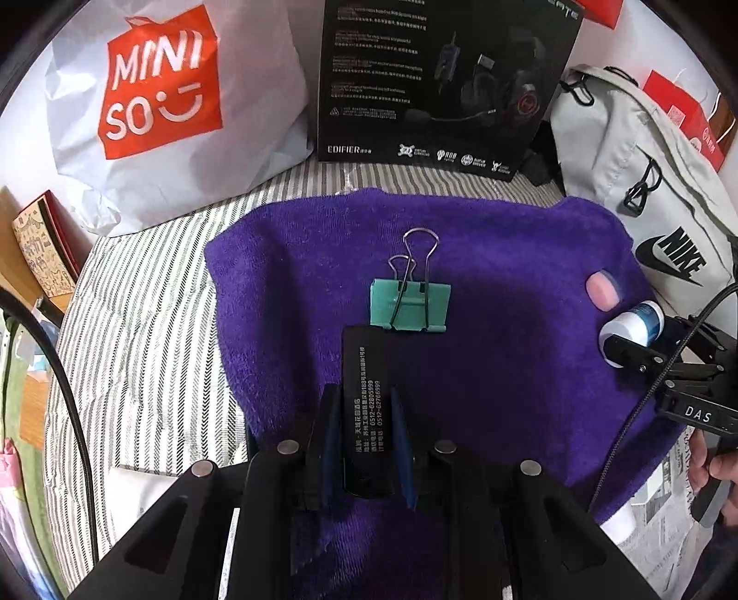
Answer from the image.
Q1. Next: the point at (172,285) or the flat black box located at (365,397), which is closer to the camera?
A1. The flat black box located at (365,397), I think.

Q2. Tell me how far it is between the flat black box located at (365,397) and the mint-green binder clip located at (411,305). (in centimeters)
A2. Just about 5.6 cm.

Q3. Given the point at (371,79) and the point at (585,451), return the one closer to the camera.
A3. Looks like the point at (585,451).

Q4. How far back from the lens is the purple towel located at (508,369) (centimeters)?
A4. It's roughly 14.7 cm from the lens.

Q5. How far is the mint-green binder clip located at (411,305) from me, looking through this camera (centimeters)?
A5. It's roughly 14.5 cm from the lens.

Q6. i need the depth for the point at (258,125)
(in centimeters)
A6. The camera is 15.1 cm from the point at (258,125).

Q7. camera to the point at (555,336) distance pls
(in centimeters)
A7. 16.1 cm or so.

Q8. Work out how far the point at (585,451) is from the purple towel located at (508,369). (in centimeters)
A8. Roughly 8.1 cm in a straight line.

